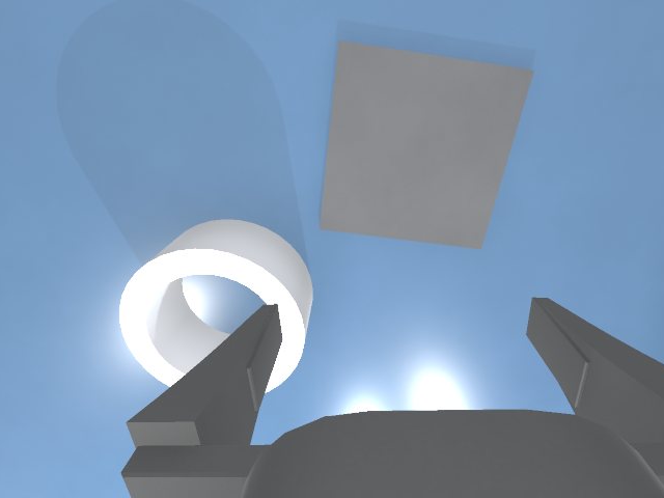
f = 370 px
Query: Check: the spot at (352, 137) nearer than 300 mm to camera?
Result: yes
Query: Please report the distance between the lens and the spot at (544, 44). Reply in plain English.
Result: It's roughly 190 mm from the lens.
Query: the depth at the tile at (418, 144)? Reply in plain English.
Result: It's roughly 211 mm from the lens.
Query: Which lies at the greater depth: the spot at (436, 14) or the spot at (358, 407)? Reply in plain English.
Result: I think the spot at (358, 407).
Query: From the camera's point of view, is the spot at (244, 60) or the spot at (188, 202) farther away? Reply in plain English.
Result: I'd go with the spot at (188, 202).
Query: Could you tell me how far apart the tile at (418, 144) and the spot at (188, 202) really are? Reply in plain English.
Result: About 147 mm apart.
